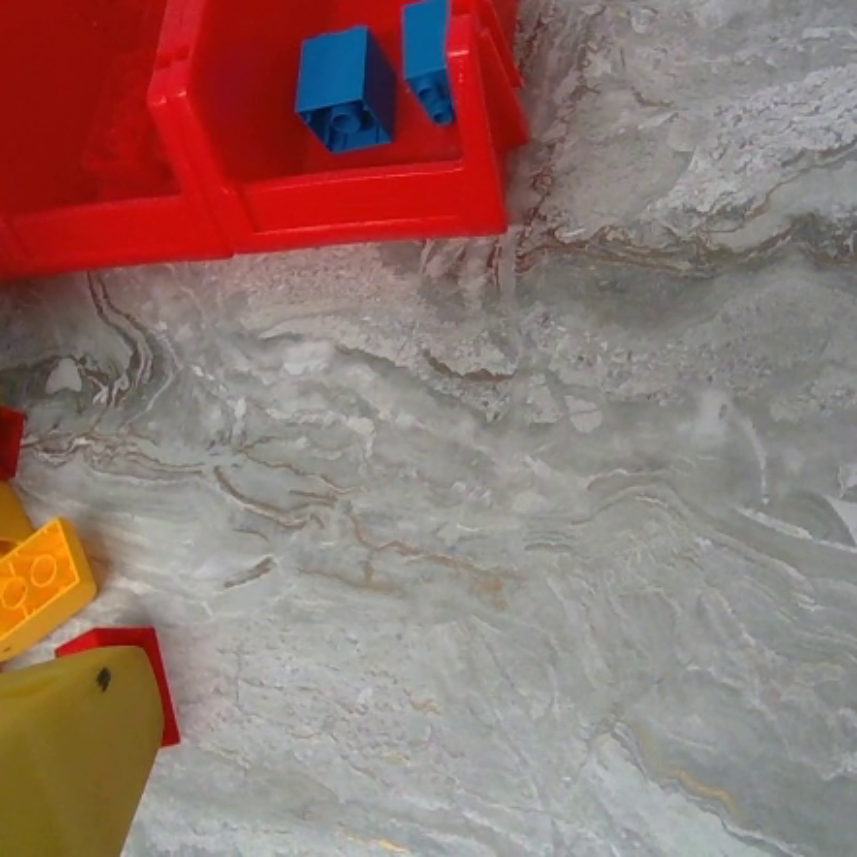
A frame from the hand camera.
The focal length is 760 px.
[INFO] fingertips to the blue bricks at 342,92: Left 7.5 centimetres, then up 5.1 centimetres, then forward 27.0 centimetres.
[INFO] the tray at 346,198 in-plane gripper correction: Left 6.8 centimetres, then up 1.6 centimetres.
[INFO] the tray at 346,198 camera depth: 29.0 centimetres.
